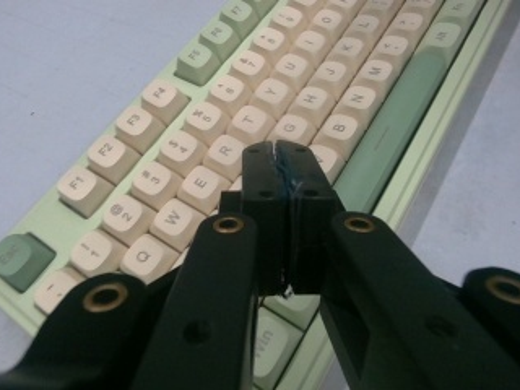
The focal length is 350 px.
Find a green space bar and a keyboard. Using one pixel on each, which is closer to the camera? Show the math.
Green space bar: at (361, 182), depth ≈ 14.1 cm
Keyboard: at (340, 77), depth ≈ 16.7 cm
Depths: 14.1 < 16.7
Closer: green space bar
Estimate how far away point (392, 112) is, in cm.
15.5
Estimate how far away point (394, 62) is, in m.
0.170
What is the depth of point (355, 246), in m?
0.068
